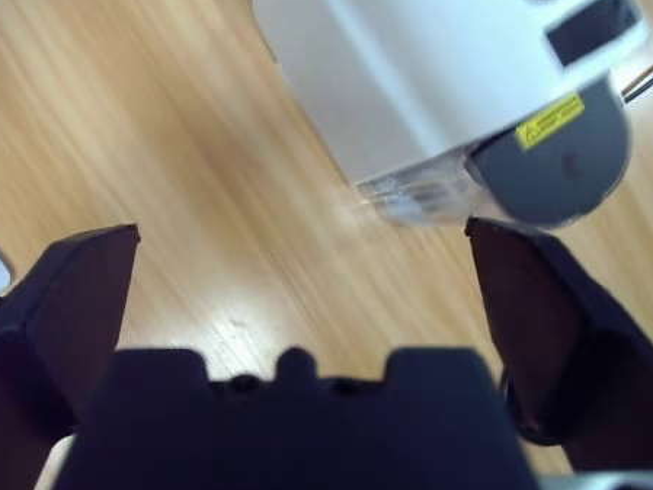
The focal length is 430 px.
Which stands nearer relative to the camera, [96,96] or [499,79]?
[499,79]

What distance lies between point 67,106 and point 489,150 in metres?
0.305

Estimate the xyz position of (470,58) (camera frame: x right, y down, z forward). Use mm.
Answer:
(65, -85, 203)

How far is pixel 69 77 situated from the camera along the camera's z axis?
32.2 centimetres

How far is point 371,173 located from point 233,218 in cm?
12.0

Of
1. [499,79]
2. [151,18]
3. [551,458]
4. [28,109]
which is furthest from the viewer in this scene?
[551,458]

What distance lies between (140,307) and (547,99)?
12.12 inches

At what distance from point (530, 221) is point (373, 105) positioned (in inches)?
4.46

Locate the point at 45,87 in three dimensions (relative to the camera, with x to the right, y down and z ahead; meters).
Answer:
(-0.216, -0.121, 0.317)

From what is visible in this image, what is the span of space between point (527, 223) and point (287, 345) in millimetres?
218

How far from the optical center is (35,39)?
315 mm

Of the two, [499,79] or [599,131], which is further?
[599,131]

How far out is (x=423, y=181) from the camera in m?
0.290

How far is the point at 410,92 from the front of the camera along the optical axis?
23.8 cm

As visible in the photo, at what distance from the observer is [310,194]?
38.0cm

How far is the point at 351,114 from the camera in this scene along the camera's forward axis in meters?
0.301

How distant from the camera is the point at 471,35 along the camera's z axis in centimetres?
19.7

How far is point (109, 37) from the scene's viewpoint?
1.083 feet

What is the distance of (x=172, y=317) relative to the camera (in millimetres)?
347

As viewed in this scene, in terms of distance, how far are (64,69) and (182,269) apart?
181mm

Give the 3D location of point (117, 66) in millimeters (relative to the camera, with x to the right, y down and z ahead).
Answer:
(-166, -142, 332)

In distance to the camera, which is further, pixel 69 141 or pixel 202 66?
pixel 202 66

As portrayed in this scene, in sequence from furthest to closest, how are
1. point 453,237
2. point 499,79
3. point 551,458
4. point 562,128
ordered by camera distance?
1. point 551,458
2. point 453,237
3. point 562,128
4. point 499,79
